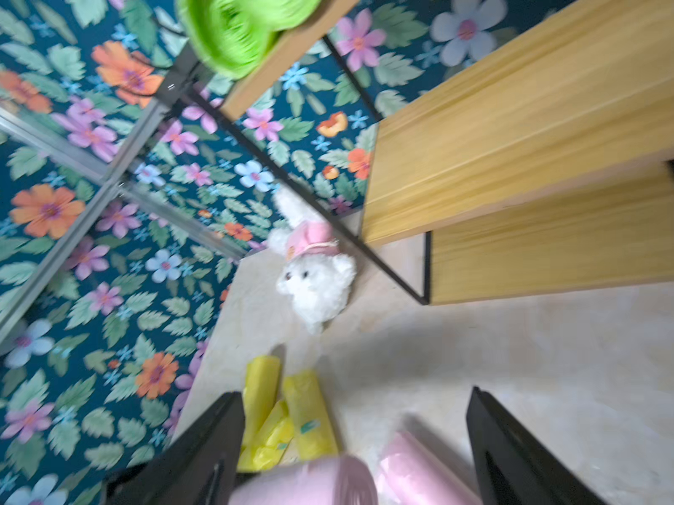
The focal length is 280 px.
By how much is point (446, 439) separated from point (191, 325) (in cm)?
77.5

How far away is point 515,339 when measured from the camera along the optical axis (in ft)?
1.047

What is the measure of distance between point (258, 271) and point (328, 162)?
385 millimetres

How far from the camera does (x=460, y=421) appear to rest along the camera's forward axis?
0.319 meters

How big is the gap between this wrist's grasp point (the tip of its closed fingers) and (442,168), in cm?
23.7

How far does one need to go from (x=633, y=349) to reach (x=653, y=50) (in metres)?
0.232

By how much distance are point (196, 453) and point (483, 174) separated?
0.834 ft

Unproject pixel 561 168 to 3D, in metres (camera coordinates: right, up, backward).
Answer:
(0.160, 0.055, -0.194)

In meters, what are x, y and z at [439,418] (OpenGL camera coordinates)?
(0.123, -0.184, -0.336)

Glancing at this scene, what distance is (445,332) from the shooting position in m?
0.379

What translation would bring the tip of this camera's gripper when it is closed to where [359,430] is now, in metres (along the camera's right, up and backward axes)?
(0.023, -0.182, -0.302)

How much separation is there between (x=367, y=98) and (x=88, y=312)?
784mm

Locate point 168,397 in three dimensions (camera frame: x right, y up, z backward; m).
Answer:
(-0.449, -0.362, -0.782)

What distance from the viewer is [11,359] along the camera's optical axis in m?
0.604

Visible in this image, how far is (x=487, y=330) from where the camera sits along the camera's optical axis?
345 mm

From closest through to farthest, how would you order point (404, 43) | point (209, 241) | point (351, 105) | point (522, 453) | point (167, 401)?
point (522, 453), point (404, 43), point (351, 105), point (167, 401), point (209, 241)

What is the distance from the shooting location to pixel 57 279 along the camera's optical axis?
673mm

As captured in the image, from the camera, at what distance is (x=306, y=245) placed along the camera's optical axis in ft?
1.795

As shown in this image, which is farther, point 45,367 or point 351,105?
point 45,367

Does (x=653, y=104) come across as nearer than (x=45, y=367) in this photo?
Yes

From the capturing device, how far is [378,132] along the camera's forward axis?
0.386 m

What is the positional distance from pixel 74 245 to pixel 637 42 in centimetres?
97.7

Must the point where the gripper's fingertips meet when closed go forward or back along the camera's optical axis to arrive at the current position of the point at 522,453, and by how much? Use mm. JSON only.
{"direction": "back", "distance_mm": 35}

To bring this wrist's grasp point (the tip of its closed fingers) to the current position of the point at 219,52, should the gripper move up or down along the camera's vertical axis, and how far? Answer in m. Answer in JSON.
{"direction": "up", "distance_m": 0.169}

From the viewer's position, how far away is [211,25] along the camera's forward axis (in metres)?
0.170

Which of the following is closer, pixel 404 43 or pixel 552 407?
pixel 552 407

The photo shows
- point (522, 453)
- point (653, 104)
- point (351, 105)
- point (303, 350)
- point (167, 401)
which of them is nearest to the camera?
point (522, 453)
